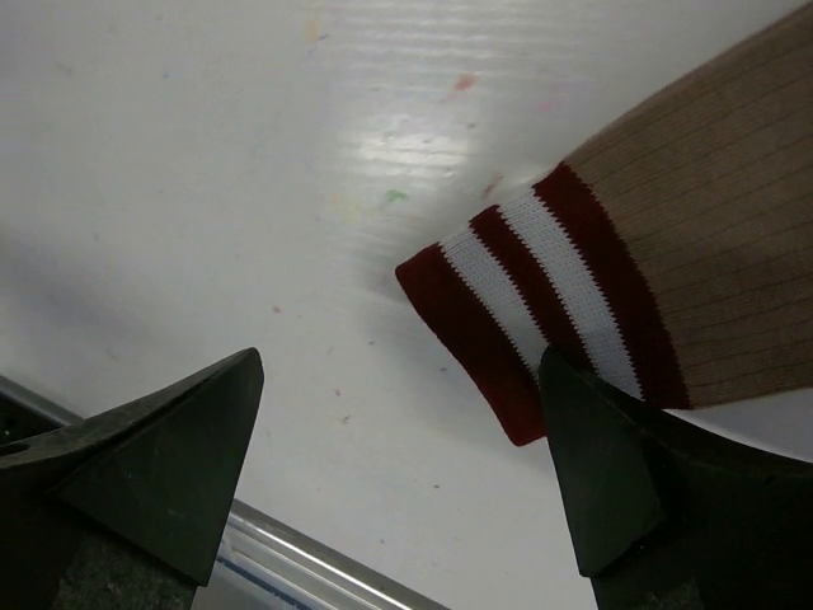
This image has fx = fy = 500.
Input: Gripper shoves the sock located at (656,259) sideways, camera view: which way does it go, left or right?
Output: right
Input: To close the sideways distance to the sock located at (656,259), should the arm shift left or right as seen by the wrist camera?
Output: right
Input: To slide the striped cuff toward the centre of the photo, which side of it should you push on, left or right?
Output: right
